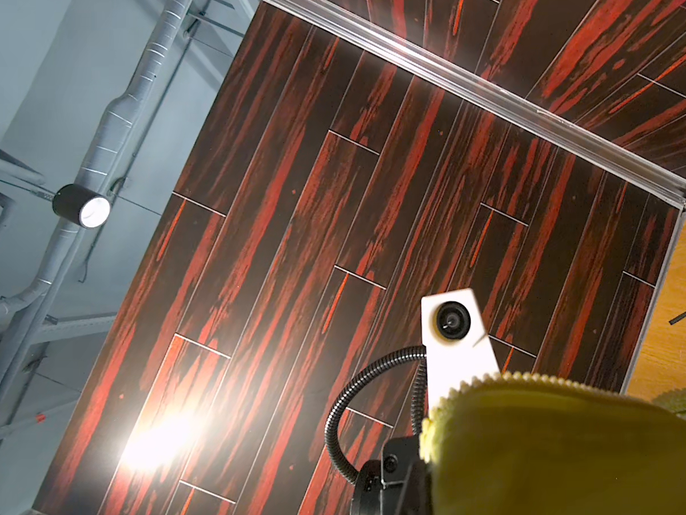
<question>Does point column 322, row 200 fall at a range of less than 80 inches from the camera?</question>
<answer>Yes</answer>
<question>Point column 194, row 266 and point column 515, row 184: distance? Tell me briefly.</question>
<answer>Roughly 25.8 inches in a straight line.</answer>
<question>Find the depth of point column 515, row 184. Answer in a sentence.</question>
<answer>That's 29.1 inches.</answer>
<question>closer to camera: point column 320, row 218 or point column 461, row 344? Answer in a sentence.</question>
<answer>It looks like point column 461, row 344 is nearer.</answer>
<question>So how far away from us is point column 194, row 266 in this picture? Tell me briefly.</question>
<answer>Somewhere near 32.2 inches.</answer>
